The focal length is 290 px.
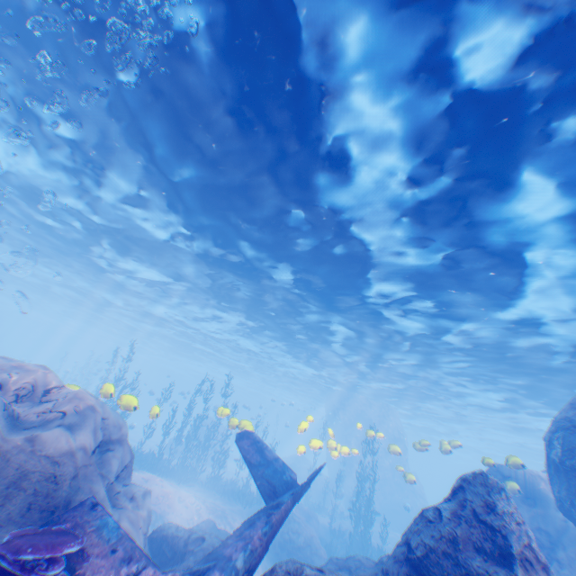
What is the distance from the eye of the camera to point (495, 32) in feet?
19.2

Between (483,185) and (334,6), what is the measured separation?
6.28m

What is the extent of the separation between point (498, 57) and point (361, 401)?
1499 inches

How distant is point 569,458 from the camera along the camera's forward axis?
8609mm

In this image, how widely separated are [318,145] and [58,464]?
10444 mm

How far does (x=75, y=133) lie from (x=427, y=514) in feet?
56.3

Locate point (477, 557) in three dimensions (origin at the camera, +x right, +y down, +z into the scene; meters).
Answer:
(3.58, 5.09, 5.44)

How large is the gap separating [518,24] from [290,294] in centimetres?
1495

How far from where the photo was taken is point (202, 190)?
12.5m

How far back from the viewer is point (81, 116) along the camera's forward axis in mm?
10883

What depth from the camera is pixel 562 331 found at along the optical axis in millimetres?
13875

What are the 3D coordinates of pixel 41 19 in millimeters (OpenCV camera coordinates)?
(-7018, -7659, 8211)

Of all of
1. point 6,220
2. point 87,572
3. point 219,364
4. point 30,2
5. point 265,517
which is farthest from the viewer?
point 219,364

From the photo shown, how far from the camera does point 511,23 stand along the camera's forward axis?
5695mm

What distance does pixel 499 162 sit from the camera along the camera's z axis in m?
8.01

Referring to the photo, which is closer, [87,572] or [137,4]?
[87,572]

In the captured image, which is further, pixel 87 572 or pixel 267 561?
pixel 267 561

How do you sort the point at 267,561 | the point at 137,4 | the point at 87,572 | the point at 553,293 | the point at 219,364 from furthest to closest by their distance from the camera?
the point at 219,364
the point at 267,561
the point at 553,293
the point at 137,4
the point at 87,572

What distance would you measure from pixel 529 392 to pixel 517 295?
1417 cm

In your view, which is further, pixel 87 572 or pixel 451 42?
pixel 451 42

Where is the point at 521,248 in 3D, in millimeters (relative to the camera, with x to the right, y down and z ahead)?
(8382, -1405, 10336)

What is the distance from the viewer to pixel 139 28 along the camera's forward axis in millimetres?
7691

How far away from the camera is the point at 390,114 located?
7.76m
